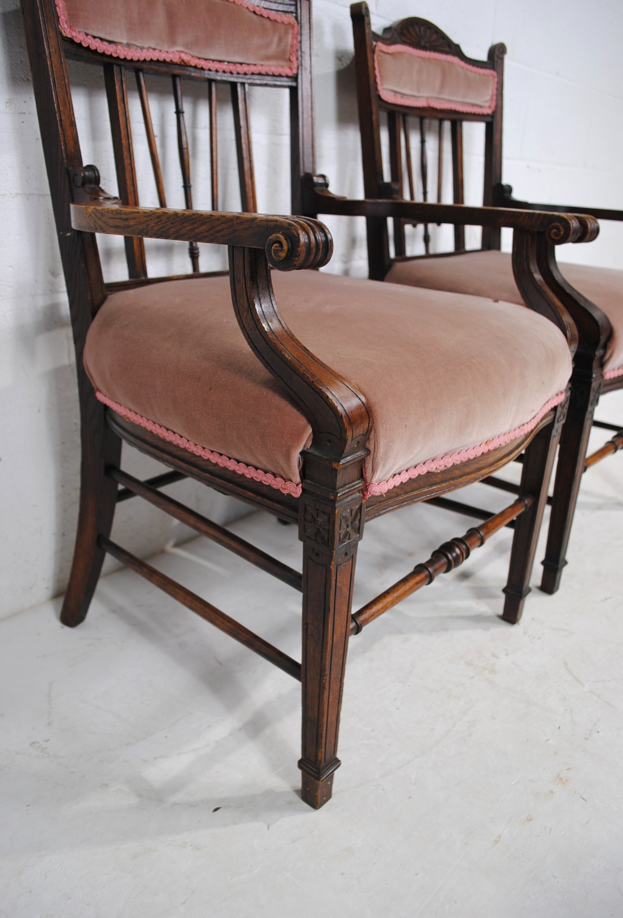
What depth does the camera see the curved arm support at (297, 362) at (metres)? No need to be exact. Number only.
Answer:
0.99
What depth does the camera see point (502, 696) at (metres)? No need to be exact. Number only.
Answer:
1.42
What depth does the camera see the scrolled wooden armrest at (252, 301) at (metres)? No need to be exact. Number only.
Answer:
0.99
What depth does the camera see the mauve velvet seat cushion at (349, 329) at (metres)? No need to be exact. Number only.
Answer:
1.12
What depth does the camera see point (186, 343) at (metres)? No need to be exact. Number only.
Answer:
1.12
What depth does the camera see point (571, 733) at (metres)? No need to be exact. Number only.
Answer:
1.35
